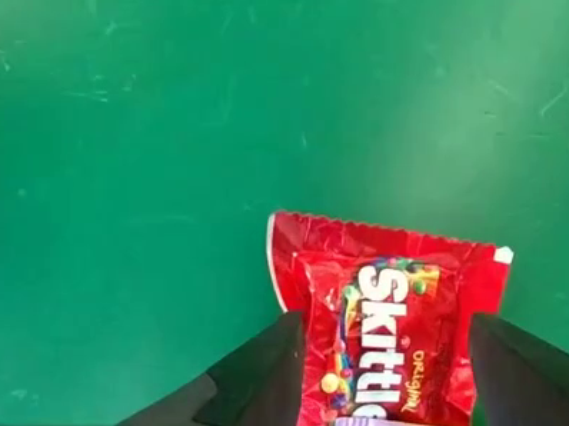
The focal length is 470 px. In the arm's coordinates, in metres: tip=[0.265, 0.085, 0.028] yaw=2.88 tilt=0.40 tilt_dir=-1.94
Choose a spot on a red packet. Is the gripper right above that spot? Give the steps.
Red packet: pixel (386, 286)
Where the gripper would land: (383, 327)
Error right in the picture: about 0.001 m
Error up in the picture: about 0.012 m
Picture right, in the arm's axes = (cos(yaw), sin(yaw)) = (cos(2.88), sin(2.88)) = (-0.966, 0.259)
Picture up, in the arm's axes = (-sin(yaw), cos(yaw)) = (-0.259, -0.966)
Move = error right * picture right + error up * picture up = 0.001 * (-0.966, 0.259) + 0.012 * (-0.259, -0.966) = (-0.004, -0.011) m
Target = tip + move = (0.265, 0.085) + (-0.004, -0.011) = (0.261, 0.074) m
Length of the move = sqrt((-0.004)^2 + (-0.011)^2) = 0.012 m
Lined up (within 0.02 m)? 0.012 < 0.02, so yes
